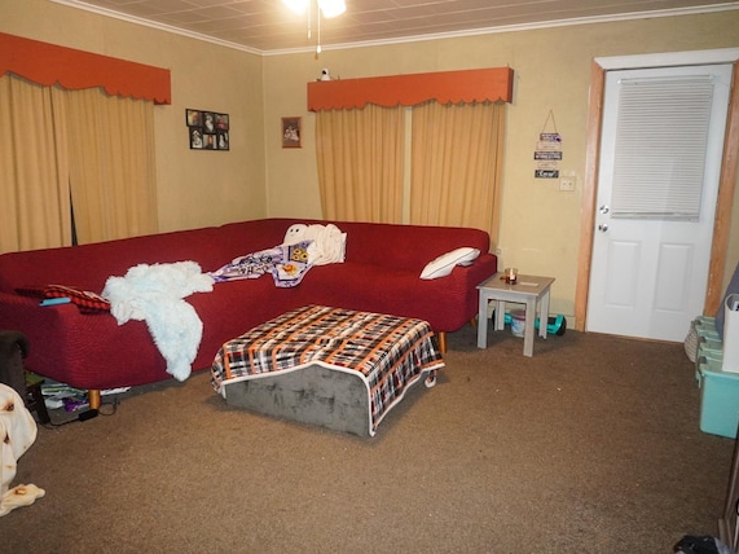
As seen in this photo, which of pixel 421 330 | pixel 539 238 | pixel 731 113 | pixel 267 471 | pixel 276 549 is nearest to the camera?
pixel 276 549

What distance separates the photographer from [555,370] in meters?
3.56

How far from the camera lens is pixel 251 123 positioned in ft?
17.2

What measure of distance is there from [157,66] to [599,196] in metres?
3.65

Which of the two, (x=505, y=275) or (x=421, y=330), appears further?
(x=505, y=275)

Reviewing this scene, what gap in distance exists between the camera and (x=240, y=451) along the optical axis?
254 cm

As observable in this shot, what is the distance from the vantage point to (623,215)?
416 centimetres

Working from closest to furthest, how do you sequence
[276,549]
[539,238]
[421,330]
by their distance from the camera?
[276,549]
[421,330]
[539,238]

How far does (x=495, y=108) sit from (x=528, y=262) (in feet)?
4.32

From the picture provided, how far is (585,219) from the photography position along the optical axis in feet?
14.0

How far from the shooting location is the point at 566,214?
4.34 metres

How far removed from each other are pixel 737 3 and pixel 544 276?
228 centimetres

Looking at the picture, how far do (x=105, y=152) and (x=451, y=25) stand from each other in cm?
281

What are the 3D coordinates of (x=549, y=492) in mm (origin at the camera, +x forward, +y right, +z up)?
(2229, 753, -902)

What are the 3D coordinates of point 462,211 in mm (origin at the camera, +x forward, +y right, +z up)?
(4628, 811, 568)

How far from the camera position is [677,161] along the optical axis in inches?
155

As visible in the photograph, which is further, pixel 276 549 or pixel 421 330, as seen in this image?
pixel 421 330

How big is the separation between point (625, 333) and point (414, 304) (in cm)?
181

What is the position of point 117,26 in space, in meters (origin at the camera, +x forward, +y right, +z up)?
(3.89, -1.85, 1.83)

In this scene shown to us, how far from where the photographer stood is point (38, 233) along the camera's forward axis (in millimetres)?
3492

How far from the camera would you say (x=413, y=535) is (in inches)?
77.5

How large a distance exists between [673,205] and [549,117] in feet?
3.79

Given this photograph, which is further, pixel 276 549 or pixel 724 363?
pixel 724 363
